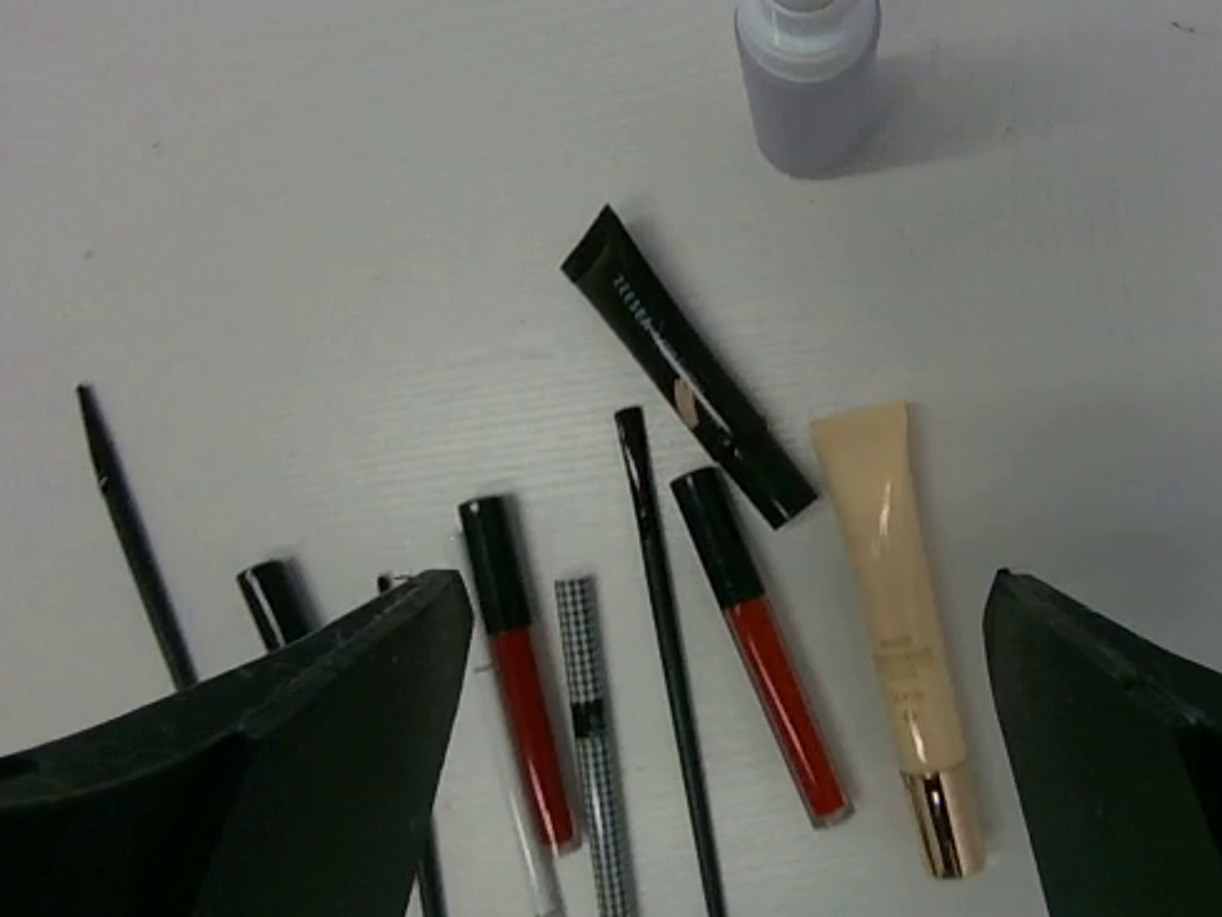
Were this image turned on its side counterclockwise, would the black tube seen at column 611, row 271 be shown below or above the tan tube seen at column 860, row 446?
below
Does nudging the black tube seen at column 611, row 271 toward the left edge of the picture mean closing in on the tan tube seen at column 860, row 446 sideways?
no
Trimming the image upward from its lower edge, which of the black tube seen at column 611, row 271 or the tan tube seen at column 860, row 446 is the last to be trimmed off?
the black tube
